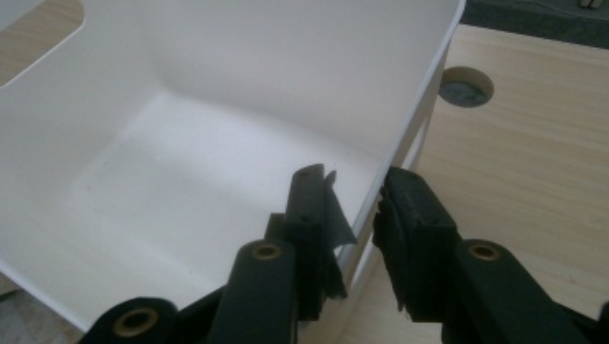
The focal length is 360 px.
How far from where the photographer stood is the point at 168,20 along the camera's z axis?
0.939ft

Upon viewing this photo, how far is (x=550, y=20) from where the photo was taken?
1.168 metres

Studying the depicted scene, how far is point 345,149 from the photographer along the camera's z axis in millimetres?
270

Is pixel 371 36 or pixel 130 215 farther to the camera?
pixel 130 215

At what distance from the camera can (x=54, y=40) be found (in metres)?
0.402

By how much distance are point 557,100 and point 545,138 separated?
43 millimetres

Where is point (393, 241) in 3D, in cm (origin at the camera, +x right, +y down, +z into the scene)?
(2.1, 1.6, 8.2)

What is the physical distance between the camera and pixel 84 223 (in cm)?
26.8

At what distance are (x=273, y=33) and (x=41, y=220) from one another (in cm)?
20.9

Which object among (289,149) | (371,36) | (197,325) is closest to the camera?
(197,325)

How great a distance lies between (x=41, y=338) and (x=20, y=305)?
31 mm

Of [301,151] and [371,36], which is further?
[301,151]

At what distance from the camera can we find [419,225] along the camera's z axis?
0.071 m

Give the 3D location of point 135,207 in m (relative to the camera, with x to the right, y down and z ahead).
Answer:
(-0.126, 0.026, 0.272)

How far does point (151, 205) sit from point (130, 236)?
2.6cm

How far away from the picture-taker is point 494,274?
6.0 centimetres

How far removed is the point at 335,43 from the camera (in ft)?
0.736

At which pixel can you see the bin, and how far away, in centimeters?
(179, 140), 29.8 centimeters
